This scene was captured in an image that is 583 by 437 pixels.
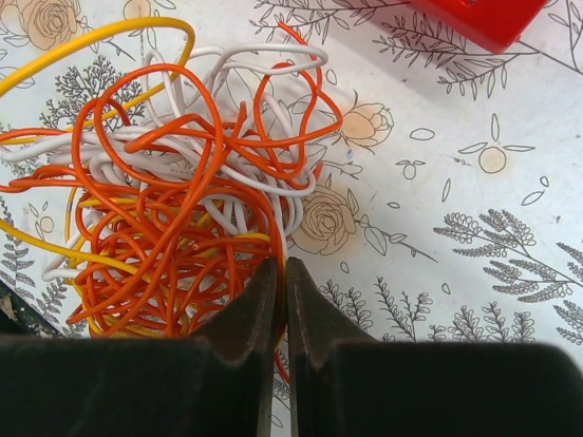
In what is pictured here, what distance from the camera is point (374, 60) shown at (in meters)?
0.15

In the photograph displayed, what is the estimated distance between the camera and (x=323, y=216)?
0.16 m

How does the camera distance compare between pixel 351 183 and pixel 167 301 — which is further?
pixel 351 183

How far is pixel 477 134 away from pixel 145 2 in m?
0.14

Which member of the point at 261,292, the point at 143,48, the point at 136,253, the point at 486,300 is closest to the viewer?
the point at 261,292

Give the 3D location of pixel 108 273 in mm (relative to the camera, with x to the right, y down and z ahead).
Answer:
(-60, 18, 134)

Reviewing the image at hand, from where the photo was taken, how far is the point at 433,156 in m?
0.15

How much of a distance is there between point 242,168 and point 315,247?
0.04 metres

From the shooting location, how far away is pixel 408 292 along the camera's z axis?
15.5 cm

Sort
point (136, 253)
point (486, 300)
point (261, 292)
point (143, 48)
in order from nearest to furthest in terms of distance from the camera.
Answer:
point (261, 292) < point (136, 253) < point (486, 300) < point (143, 48)

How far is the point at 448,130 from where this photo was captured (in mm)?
148

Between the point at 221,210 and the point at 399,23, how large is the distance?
92mm

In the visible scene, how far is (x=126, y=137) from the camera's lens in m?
0.13

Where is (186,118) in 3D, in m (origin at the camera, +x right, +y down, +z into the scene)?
(-0.033, -0.032, 0.131)

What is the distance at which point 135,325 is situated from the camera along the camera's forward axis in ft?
0.46

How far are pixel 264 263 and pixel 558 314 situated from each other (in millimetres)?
104

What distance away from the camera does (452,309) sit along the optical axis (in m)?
0.15

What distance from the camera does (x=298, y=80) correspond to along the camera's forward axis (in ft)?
0.52

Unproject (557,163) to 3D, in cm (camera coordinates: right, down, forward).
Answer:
(9.1, -1.9, 14.1)

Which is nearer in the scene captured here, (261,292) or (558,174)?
(261,292)

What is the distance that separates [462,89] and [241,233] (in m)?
0.09

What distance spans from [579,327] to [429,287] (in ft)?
0.17

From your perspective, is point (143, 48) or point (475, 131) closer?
point (475, 131)
